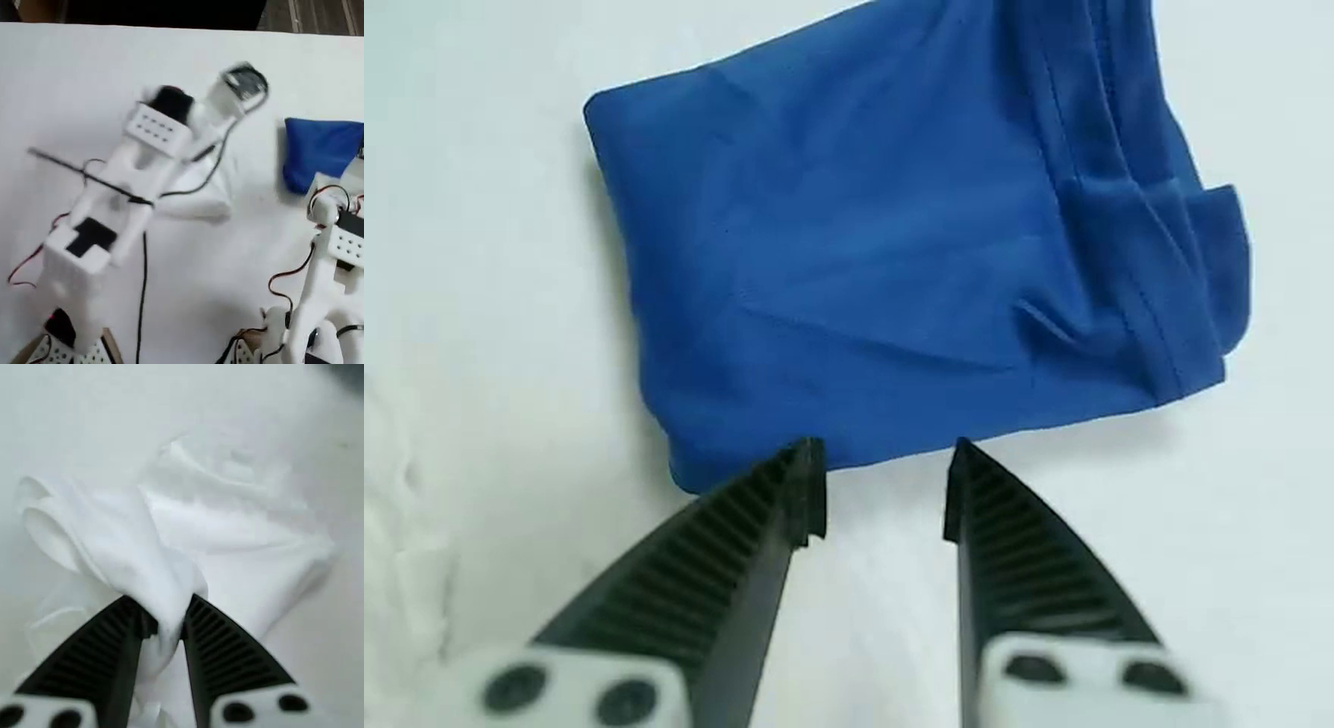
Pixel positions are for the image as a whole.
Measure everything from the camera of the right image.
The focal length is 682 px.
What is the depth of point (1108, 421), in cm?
19.4
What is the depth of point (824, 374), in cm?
17.1
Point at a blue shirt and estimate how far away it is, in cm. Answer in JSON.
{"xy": [893, 229], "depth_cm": 18.0}
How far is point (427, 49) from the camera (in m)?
0.234
